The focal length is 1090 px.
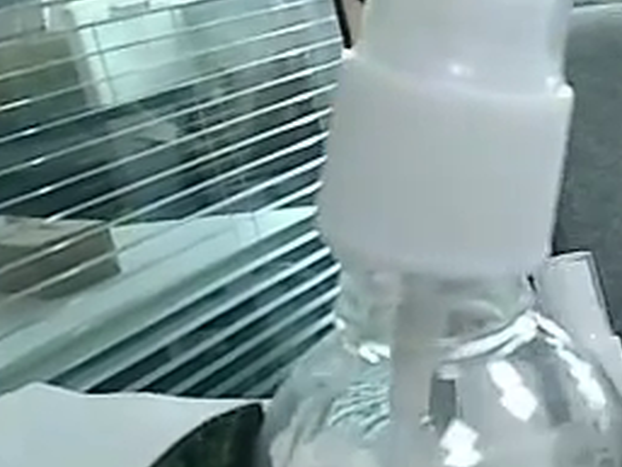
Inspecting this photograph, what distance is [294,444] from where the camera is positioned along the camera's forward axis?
0.384ft

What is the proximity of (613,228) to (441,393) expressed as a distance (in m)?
0.448

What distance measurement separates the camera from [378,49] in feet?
0.346

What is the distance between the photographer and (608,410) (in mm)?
117

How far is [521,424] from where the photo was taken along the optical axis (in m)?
0.111

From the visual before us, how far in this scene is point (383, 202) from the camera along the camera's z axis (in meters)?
0.107

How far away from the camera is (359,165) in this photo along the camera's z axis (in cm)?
10.8

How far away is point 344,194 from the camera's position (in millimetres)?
109

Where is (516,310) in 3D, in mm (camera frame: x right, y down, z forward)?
(21, 8, 113)

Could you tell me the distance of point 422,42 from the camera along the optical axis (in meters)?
0.103

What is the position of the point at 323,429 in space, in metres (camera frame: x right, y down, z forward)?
(0.001, 0.021, 0.115)

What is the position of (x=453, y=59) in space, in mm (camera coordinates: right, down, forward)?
(13, -16, 102)

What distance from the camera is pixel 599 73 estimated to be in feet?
1.663
